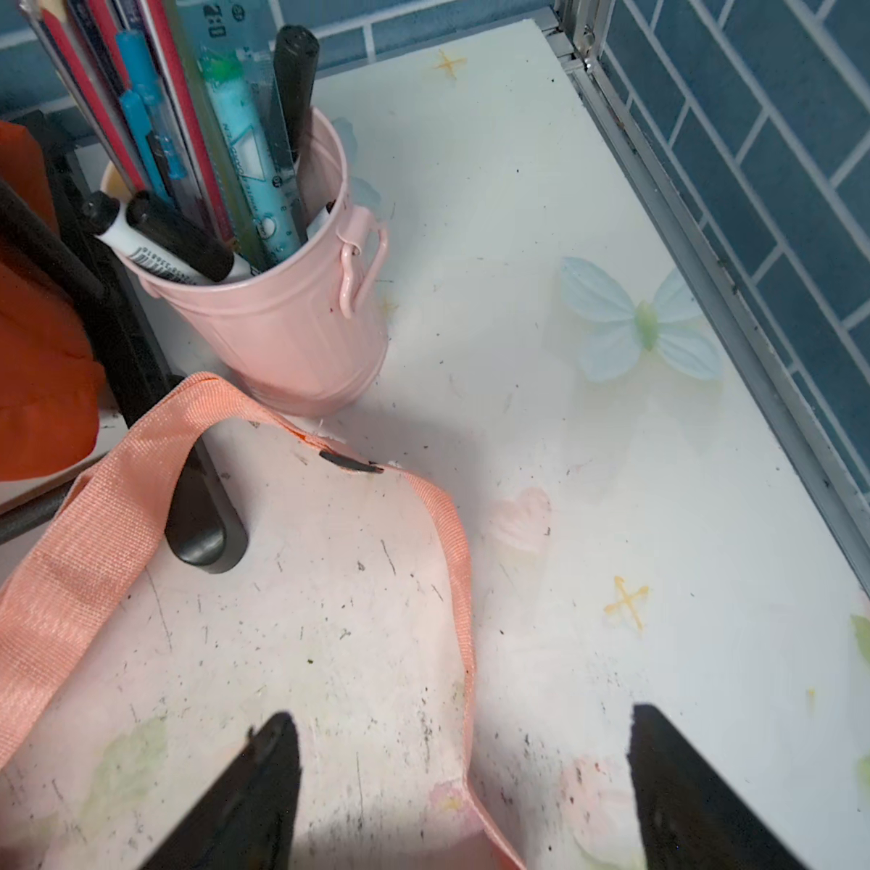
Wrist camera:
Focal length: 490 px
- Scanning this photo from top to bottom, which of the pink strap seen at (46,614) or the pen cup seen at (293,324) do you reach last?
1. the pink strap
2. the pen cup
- 1
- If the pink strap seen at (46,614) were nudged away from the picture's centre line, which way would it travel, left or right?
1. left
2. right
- 1
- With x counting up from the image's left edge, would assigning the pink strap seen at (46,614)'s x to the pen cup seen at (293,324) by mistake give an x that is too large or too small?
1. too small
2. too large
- 1
